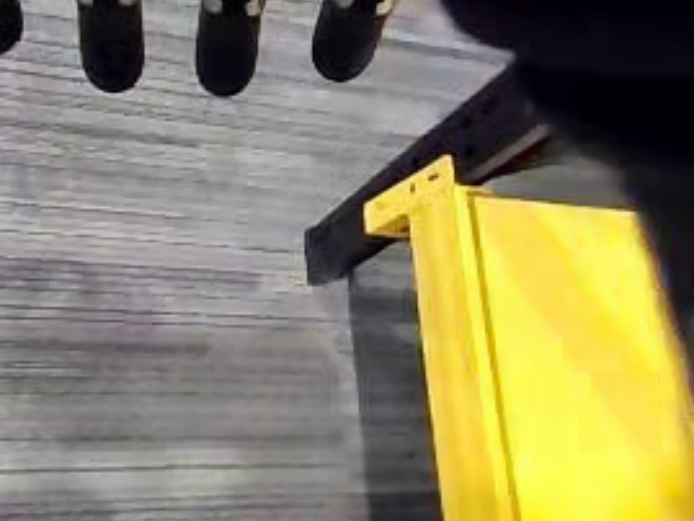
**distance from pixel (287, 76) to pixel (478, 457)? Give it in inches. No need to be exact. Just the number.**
14

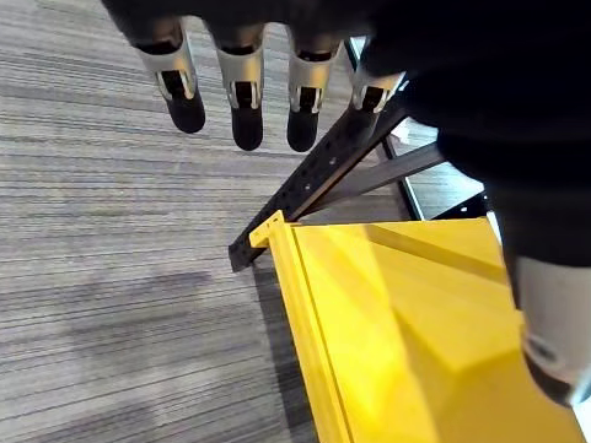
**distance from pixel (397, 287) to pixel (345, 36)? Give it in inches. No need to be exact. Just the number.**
19

